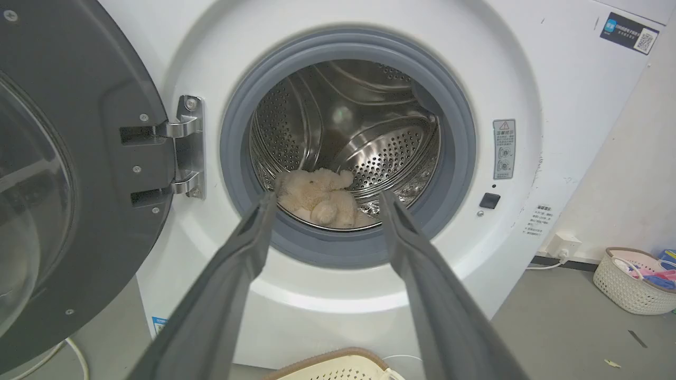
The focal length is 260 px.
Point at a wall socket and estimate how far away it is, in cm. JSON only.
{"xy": [564, 244], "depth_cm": 99.4}
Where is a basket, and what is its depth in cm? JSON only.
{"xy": [616, 286], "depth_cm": 90.7}
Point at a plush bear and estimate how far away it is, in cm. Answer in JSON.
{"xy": [315, 198], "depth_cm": 54.5}
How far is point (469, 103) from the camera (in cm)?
30.8
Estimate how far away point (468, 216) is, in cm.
37.4
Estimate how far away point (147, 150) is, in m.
0.274
